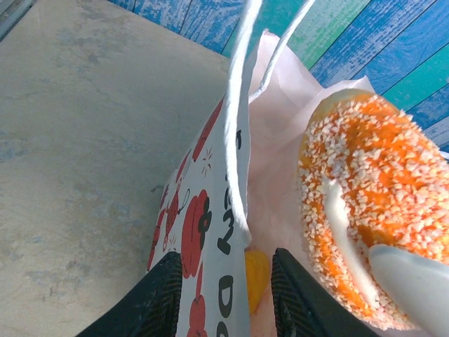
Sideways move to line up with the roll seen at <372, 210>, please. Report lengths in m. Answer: right: 0.050 m
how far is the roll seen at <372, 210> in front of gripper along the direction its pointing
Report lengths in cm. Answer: 0.7 cm
